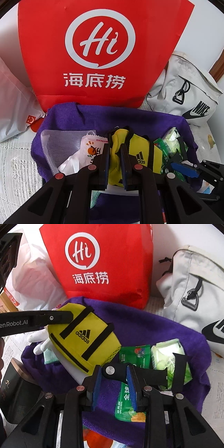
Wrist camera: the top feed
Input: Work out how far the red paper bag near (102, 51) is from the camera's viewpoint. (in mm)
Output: 119 mm
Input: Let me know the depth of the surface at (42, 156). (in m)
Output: 0.120 m
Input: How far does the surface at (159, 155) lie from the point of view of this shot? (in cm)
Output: 15.2 cm
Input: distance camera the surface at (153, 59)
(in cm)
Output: 13.6 cm
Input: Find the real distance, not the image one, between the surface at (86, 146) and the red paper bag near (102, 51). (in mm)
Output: 129 mm
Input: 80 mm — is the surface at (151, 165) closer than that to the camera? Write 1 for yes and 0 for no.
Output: 0
